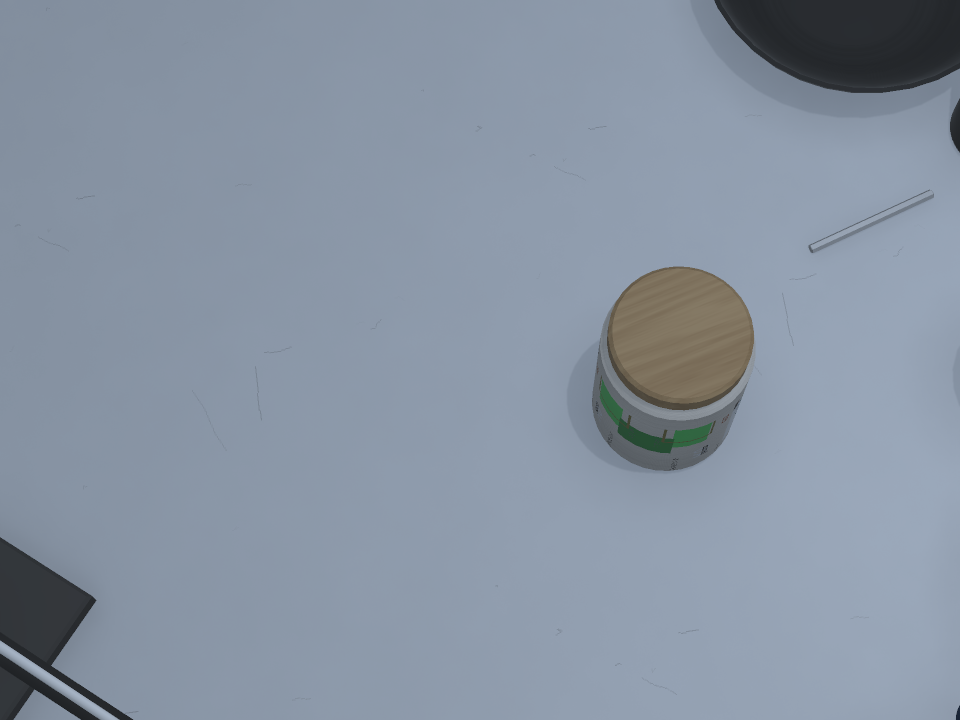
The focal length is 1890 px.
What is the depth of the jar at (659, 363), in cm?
95.7
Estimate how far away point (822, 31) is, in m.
1.123
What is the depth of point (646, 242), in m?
1.085
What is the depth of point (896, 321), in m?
1.067
